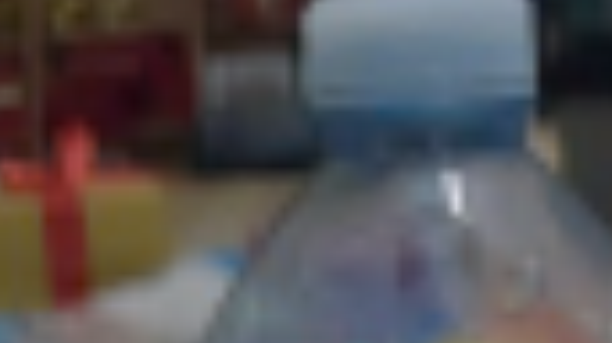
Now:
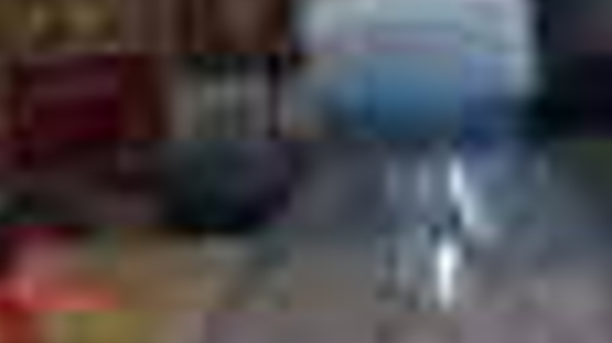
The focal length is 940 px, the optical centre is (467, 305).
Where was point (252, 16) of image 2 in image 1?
out of view
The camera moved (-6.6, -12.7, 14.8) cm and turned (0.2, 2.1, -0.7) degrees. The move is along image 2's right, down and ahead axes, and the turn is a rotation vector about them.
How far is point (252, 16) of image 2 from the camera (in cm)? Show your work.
In image 1: out of view, so can't triangulate
Estimated depth ≈ 292.6 cm
